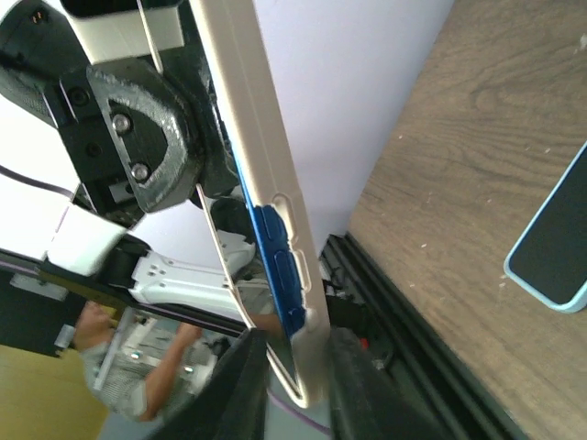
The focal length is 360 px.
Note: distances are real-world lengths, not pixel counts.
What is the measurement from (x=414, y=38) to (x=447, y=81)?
210mm

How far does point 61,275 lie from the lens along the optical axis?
438 millimetres

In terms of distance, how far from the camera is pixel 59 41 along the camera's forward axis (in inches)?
8.10

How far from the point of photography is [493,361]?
1.038 feet

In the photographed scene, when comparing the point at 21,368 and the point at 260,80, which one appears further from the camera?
the point at 21,368

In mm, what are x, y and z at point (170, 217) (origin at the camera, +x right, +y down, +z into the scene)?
(-262, -5, 771)

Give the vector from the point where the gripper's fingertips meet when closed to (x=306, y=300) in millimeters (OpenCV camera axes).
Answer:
(2, -14, -6)

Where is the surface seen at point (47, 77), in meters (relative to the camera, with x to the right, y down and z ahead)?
(-0.143, -0.083, 0.207)

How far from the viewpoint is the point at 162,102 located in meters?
0.119

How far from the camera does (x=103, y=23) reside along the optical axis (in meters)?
0.152

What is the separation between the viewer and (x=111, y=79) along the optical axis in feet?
0.433

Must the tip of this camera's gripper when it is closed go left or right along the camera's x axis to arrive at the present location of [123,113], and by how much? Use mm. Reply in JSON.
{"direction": "left", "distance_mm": 71}

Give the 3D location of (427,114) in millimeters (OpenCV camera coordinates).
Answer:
(226, -175, 590)

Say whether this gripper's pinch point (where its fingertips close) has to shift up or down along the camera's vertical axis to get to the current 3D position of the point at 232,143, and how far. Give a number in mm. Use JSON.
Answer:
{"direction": "up", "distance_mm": 50}

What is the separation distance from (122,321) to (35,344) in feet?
0.662

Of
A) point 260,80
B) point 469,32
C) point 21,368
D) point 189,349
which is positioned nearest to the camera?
point 260,80

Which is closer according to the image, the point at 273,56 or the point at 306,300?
the point at 306,300

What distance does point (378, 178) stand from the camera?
2.241 ft

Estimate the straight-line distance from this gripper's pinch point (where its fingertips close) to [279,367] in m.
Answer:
0.016

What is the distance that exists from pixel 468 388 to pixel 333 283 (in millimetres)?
363

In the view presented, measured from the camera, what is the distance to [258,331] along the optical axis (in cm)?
8.8

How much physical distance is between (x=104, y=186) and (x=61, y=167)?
0.640 metres

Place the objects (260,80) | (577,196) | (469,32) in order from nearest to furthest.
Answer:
(260,80) → (577,196) → (469,32)

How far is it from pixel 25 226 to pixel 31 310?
0.245 metres

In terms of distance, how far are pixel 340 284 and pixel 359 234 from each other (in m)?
0.100

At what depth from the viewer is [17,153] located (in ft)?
2.225

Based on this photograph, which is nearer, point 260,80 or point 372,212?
point 260,80
